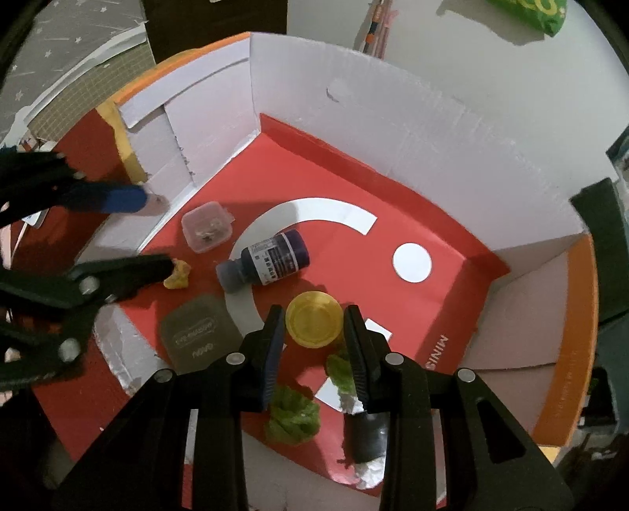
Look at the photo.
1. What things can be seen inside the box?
A dark labelled bottle, a round yellow object, a small clear container, a dark grey flat item, green leafy pieces, a small yellowish lump and a black cylindrical item
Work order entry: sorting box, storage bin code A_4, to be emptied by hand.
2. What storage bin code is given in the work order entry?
The storage bin code is A_4.
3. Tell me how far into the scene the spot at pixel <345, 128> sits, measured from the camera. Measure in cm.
About 19.3 cm
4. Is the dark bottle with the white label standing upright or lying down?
Lying on its side
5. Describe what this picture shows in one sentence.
A black gripper reaches into an open box with white sides and a red bottom, where a dark bottle, a round yellow object, a small clear container and some green leafy pieces are lying, while another black gripper is visible at the left.
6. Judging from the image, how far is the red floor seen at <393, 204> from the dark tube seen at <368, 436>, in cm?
About 17.8 cm
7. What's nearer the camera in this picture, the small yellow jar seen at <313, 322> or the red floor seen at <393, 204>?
The small yellow jar
